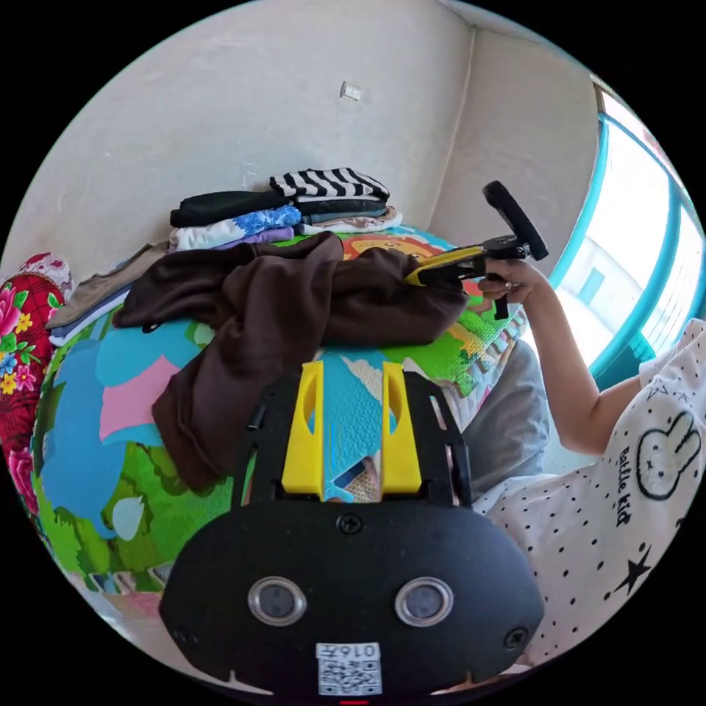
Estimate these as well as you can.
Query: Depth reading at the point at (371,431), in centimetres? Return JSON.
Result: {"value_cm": 23.3}
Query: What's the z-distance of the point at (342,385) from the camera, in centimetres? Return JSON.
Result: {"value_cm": 26.8}
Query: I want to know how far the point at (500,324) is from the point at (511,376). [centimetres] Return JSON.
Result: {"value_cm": 12.9}
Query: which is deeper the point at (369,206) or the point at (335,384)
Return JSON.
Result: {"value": "point at (369,206)"}
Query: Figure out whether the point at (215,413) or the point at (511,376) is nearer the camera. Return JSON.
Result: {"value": "point at (215,413)"}
